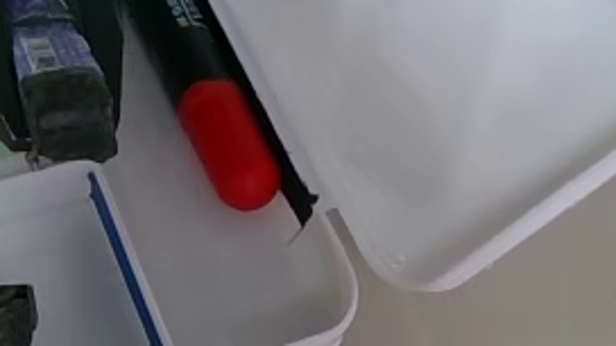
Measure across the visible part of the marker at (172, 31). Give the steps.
Physical size: about 1.8 cm
Edge pixels: (146, 44), (202, 18)
Apparent size = sqrt((202 - 146)^2 + (44 - 18)^2) = 62 px
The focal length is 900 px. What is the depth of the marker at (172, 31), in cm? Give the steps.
Distance = focal length * physical size / apparent size = 900 * 1.8 / 62 = 26.1 cm
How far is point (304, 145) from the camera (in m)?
0.240
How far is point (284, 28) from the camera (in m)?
0.246
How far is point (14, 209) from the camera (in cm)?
22.9
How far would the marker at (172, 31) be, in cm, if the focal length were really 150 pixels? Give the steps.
Distance = focal length * physical size / apparent size = 150 * 1.8 / 62 = 4.4 cm
